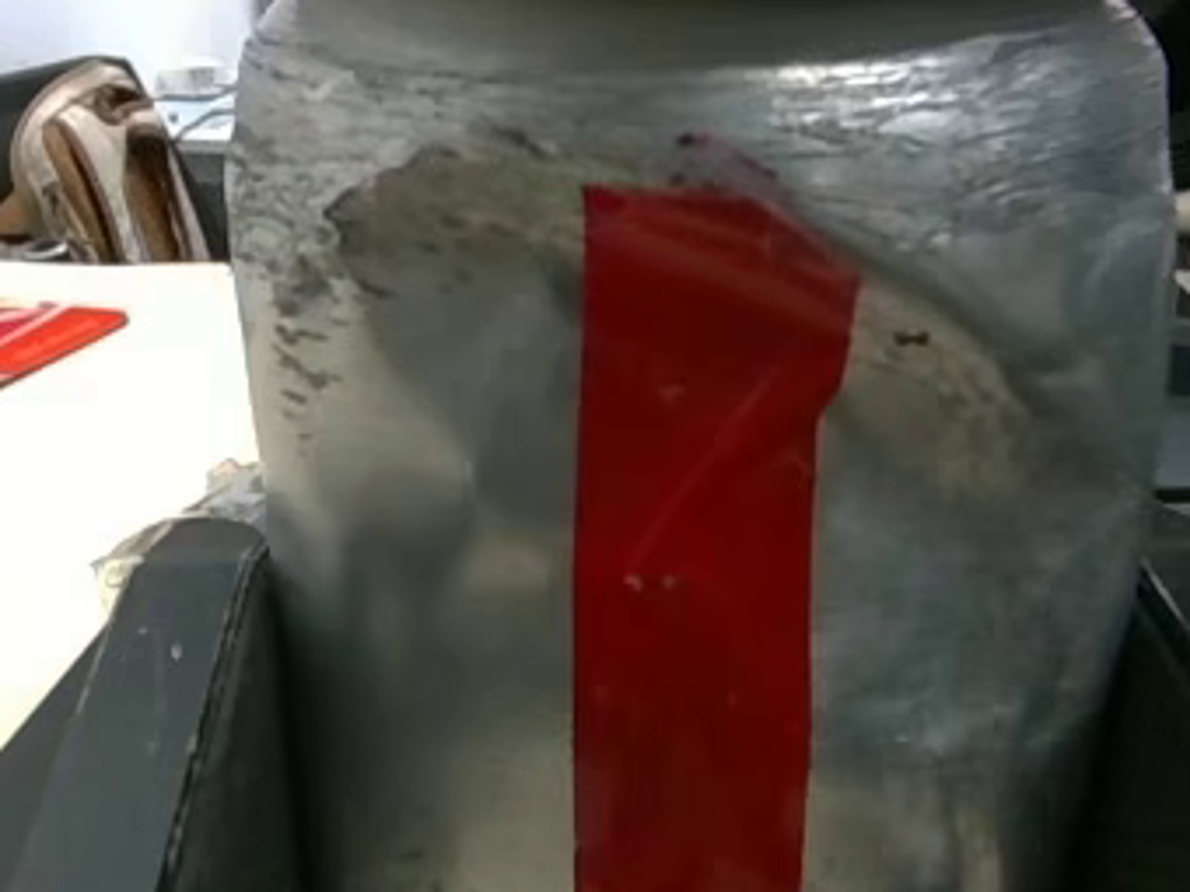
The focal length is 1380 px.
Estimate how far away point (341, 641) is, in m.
0.074
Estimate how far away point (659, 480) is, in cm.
6.3
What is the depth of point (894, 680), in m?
0.065
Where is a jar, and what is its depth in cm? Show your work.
Position in the image: (701, 620)
Opposite edges: (264, 465), (1149, 465)
Size in the image = 1149 − 264 = 885 px
True size ≈ 4.5 cm
Depth = focal length × true size ÷ size in the image = 1380 × 4.5 ÷ 885 = 7.0 cm
